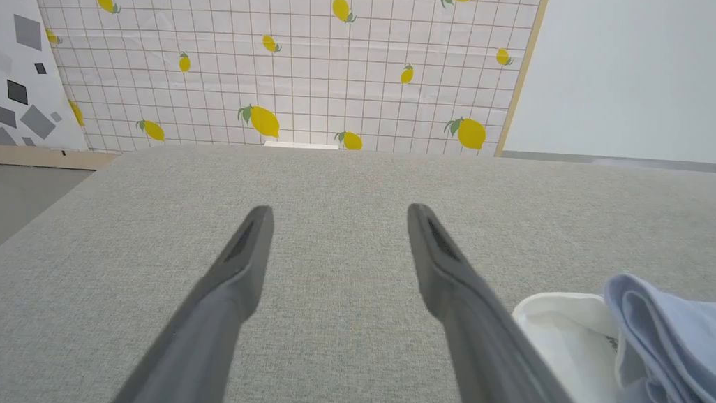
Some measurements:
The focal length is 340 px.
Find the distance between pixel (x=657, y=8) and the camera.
Pixel (x=657, y=8) sits about 98.7 cm away.
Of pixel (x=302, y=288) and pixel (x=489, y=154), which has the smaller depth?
That's pixel (x=302, y=288).
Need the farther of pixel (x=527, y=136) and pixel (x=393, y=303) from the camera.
Farther: pixel (x=527, y=136)
